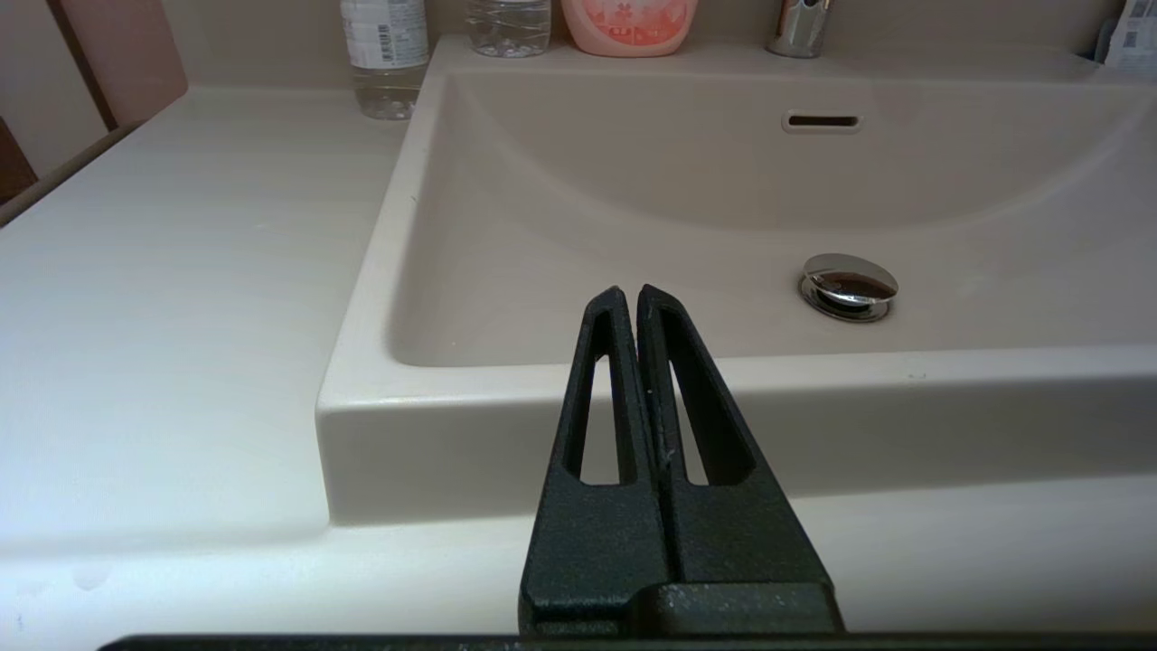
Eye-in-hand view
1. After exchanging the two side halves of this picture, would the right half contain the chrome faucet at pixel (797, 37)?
no
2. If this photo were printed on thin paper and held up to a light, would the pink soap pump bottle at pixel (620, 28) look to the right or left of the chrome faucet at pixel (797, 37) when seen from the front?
left
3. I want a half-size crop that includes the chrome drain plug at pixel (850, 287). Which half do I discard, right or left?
left
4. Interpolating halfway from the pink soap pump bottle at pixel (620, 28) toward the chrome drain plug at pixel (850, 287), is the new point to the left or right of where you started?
right
